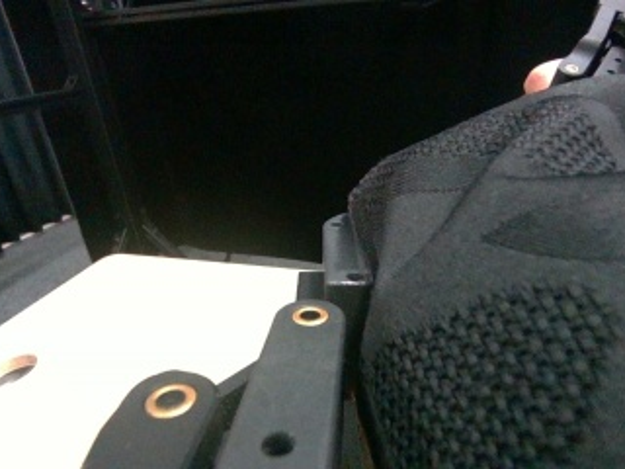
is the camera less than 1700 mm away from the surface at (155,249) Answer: Yes
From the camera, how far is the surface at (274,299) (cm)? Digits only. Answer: 53
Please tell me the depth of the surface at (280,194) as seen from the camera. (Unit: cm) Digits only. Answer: 107
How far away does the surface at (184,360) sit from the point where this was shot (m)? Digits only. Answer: 0.44
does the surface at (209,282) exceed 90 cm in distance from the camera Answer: No
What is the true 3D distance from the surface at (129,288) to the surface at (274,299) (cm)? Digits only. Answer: 21
